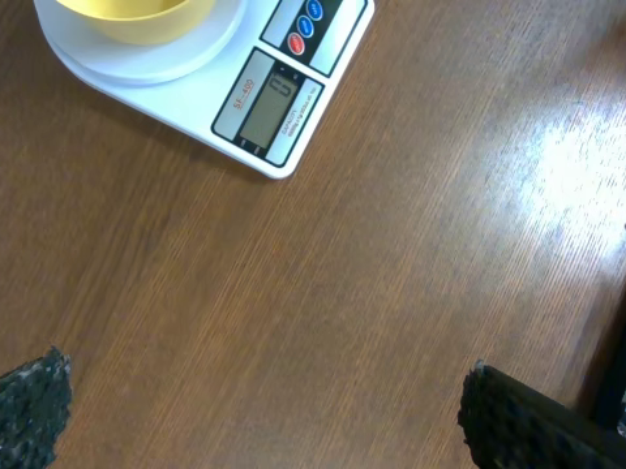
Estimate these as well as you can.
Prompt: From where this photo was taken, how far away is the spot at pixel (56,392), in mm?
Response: 85

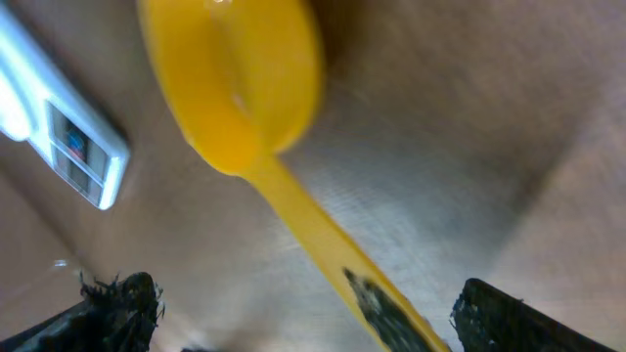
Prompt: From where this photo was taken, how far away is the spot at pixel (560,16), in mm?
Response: 66

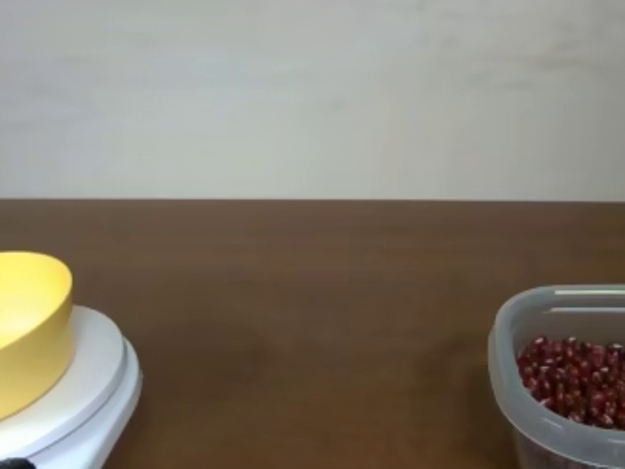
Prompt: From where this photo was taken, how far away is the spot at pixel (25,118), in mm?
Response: 655

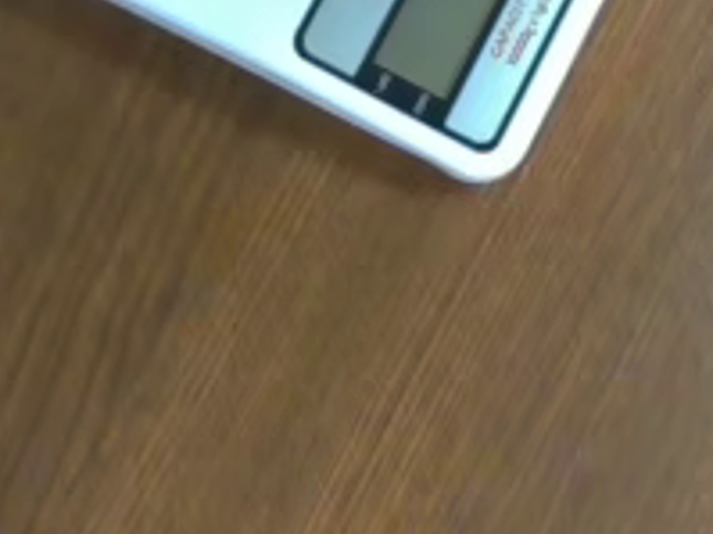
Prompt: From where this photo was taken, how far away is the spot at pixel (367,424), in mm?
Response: 294

